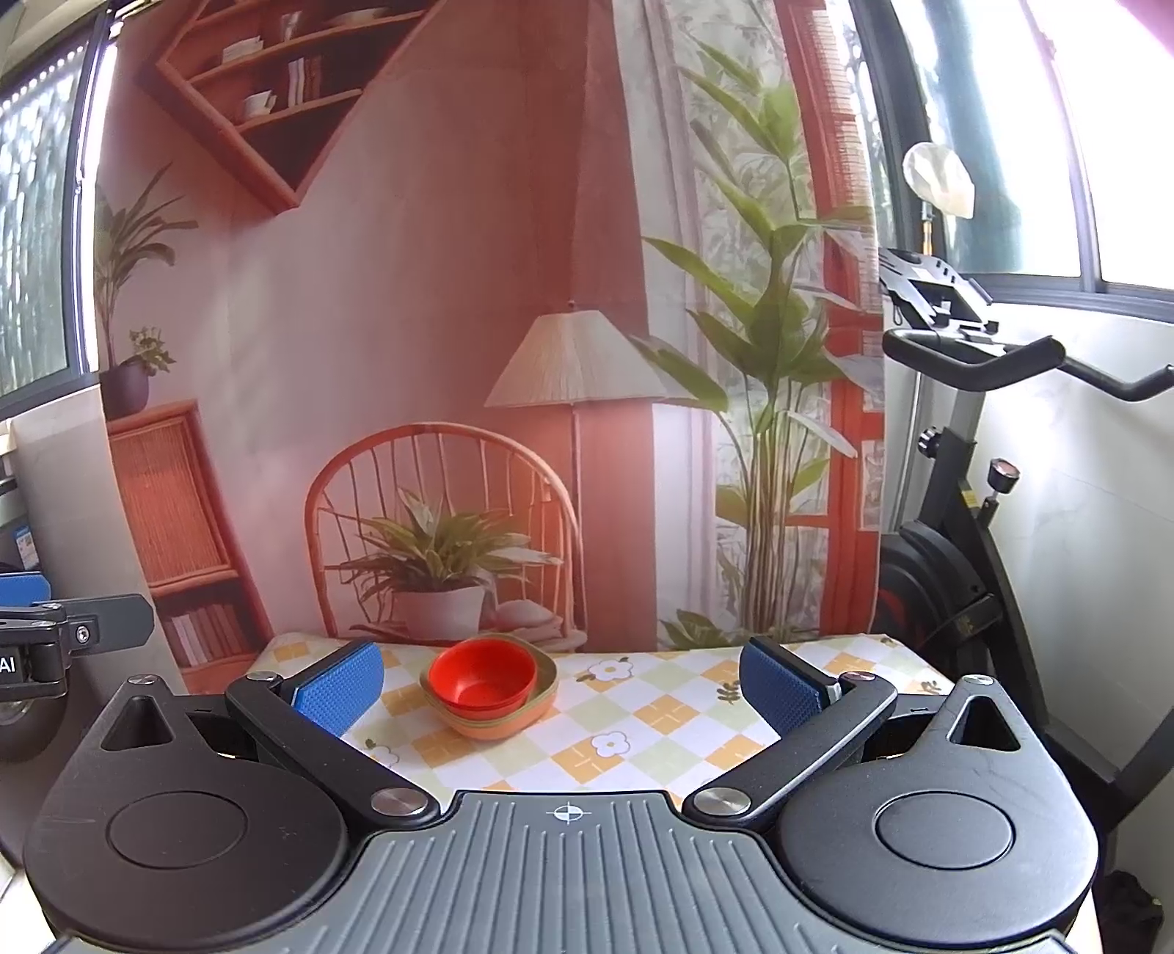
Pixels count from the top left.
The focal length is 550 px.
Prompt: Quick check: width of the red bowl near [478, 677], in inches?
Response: Probably around 4.7 in.

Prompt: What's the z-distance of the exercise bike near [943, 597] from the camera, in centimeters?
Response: Depth: 76.1 cm.

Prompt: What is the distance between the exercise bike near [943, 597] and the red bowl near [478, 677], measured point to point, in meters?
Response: Just about 0.761 m.

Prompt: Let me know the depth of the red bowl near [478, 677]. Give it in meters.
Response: Somewhere near 0.630 m.

